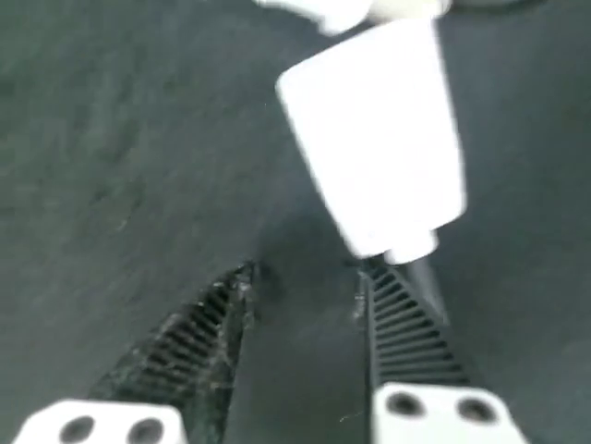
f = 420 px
Q1. Can you tell how far pixel x=495, y=103 is from the camera? Tell me briefly.
A1. Estimated at 4.7 inches.

Q2. What's the depth of pixel x=292, y=412 in this frame? Tell me briefly.
A2. 6.0 inches from the camera.

Q3. distance between pixel x=221, y=26 and pixel x=495, y=103? Answer in a sentence.
A3. I get 3.1 inches.

Q4. In terms of distance to the camera, which is greater: pixel x=510, y=50 or pixel x=547, y=362? Answer in a sentence.
A4. Pixel x=547, y=362 sits farther back.

Q5. is the camera less than 10 inches away from pixel x=221, y=26
(Y/N)
A5. Y.

